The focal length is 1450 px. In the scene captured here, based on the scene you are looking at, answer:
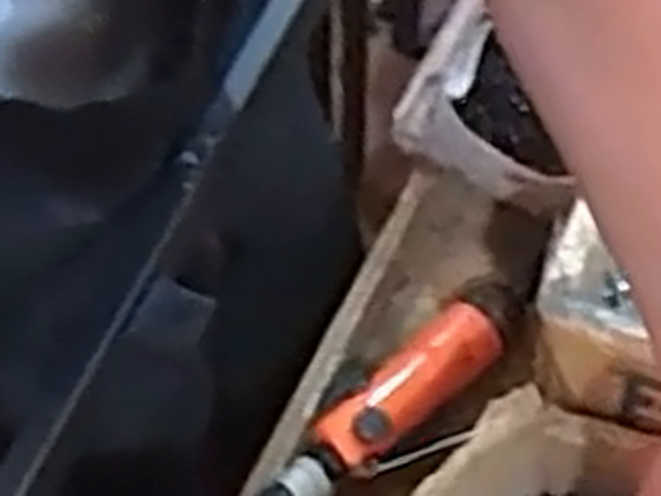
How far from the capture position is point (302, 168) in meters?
0.897

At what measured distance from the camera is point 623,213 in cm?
48.8

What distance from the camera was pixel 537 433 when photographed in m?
0.650

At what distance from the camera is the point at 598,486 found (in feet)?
2.332

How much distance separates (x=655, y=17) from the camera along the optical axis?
0.461 meters

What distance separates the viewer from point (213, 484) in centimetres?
107.0

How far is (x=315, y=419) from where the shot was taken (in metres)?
0.811

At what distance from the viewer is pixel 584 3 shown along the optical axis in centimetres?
47.0

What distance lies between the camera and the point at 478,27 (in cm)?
82.2

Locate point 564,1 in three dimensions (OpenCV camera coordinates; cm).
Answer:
(7.7, -8.1, 47.4)

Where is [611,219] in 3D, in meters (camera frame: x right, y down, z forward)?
(0.097, -0.010, 0.495)
